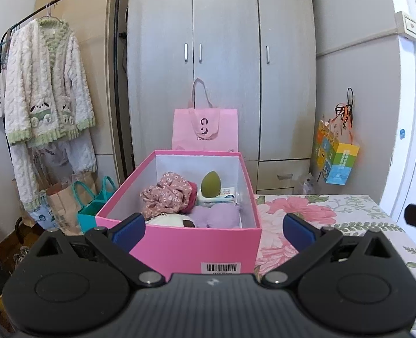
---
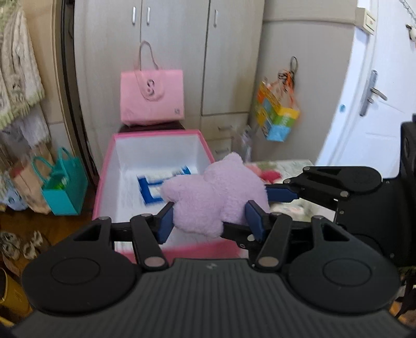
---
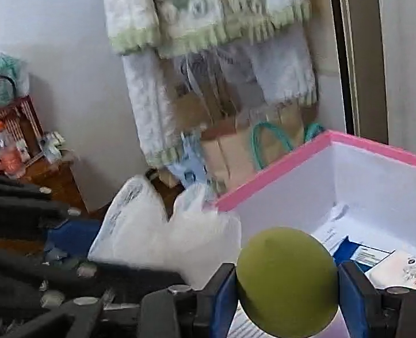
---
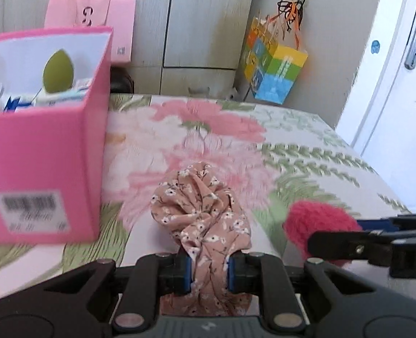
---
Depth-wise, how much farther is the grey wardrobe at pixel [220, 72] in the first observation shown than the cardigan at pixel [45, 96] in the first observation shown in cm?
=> My estimate is 27.2 centimetres.
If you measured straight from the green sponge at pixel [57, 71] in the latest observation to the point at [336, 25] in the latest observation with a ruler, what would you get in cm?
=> Roughly 68.2 centimetres in a straight line.
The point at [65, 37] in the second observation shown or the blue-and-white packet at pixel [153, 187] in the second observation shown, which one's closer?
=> The blue-and-white packet at pixel [153, 187] in the second observation shown is nearer the lens.
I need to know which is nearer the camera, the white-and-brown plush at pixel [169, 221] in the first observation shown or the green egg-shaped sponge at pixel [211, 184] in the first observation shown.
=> the white-and-brown plush
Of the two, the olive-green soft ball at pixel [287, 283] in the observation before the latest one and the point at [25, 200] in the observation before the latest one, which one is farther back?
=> The point at [25, 200] in the observation before the latest one is further.
